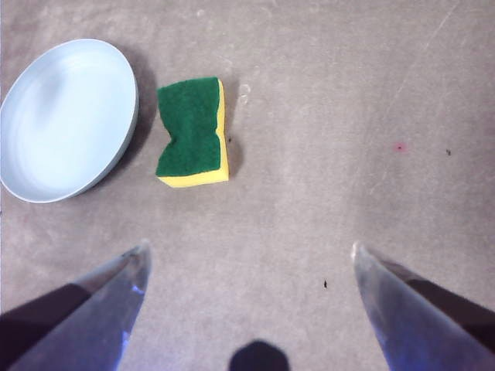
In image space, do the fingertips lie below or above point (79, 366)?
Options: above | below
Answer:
above
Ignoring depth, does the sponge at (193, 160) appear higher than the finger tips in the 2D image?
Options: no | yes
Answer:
yes
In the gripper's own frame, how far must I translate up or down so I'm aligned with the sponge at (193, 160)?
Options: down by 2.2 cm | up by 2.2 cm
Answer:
down by 2.2 cm
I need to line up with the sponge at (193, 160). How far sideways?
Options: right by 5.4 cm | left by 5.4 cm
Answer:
left by 5.4 cm
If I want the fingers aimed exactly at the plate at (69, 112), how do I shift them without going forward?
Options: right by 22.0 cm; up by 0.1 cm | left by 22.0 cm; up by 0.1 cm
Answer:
left by 22.0 cm; up by 0.1 cm
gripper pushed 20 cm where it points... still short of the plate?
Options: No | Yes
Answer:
Yes
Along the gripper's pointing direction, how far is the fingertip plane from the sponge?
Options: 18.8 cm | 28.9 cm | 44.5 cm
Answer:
18.8 cm
